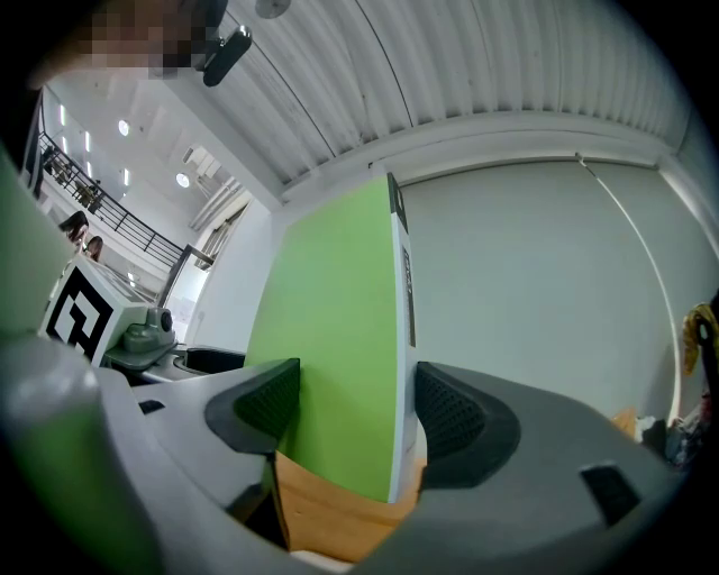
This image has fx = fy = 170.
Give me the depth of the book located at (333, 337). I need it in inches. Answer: I'd say 3.8 in.
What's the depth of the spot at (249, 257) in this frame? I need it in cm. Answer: Approximately 140.3 cm.
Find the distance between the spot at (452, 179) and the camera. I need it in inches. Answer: Its depth is about 40.2 in.
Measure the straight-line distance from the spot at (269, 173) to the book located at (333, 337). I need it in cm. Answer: I get 188.9 cm.
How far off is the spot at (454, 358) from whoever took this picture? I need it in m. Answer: Approximately 0.575 m.
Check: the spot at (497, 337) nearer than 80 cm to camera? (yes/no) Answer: yes
